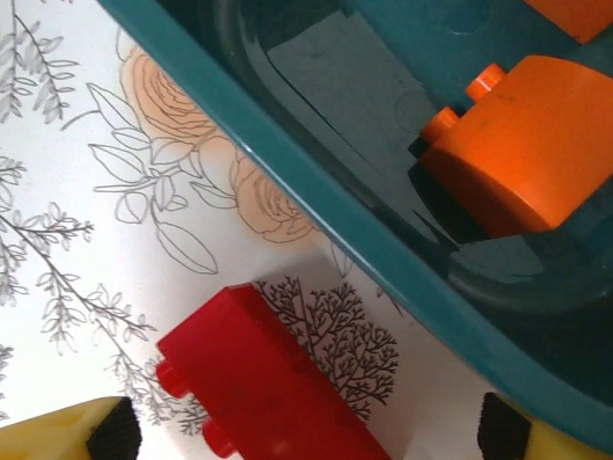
(1) The red brick at column 278, row 418 — depth? In millimetres, please. No need to be exact. Answer in a sentence.
Solution: The camera sees the red brick at column 278, row 418 at a depth of 88 millimetres.
(2) Determine whether the teal tub at column 417, row 24 is positioned at a distance of less than 200 millimetres from the camera.
Solution: Yes
(3) How much farther than the spot at column 606, row 112 is the spot at column 214, row 158 from the camera? In millimetres, please. No need to be exact. Answer in a sentence.
Solution: The additional distance from the camera to the spot at column 214, row 158, beyond the spot at column 606, row 112, is 36 millimetres.
(4) dist the spot at column 39, row 451 to the teal tub at column 417, row 24? In millimetres, please. No need to be exact. Answer in a sentence.
Solution: The spot at column 39, row 451 and the teal tub at column 417, row 24 sit about 127 millimetres from each other.
(5) How far is the table at column 23, row 140 from me, looking through this camera? In millimetres, please. No need to be exact. Answer in a sentence.
Solution: The distance between the lens and the table at column 23, row 140 is 127 millimetres.
(6) Estimate how far from the lens the spot at column 39, row 451 is. In millimetres, please. No need to be exact. Answer in a sentence.
Solution: The depth of the spot at column 39, row 451 is 66 millimetres.
(7) Find the depth of the spot at column 301, row 66. In millimetres, please. No need to be exact. Answer in a sentence.
Solution: The camera sees the spot at column 301, row 66 at a depth of 123 millimetres.
(8) what's the real distance the red brick at column 278, row 418 to the table at column 23, row 140
In millimetres, please. No need to be exact. Answer in a sentence.
Solution: A straight line from the red brick at column 278, row 418 to the table at column 23, row 140 would be 104 millimetres long.
